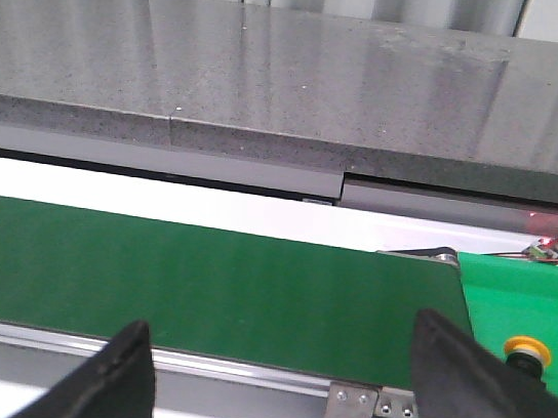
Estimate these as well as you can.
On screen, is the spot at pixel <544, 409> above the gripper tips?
No.
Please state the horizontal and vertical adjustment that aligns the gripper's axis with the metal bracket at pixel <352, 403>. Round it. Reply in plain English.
Go 5 cm to the right and 18 cm down.
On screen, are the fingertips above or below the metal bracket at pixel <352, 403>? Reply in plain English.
In the photo, the fingertips are above the metal bracket at pixel <352, 403>.
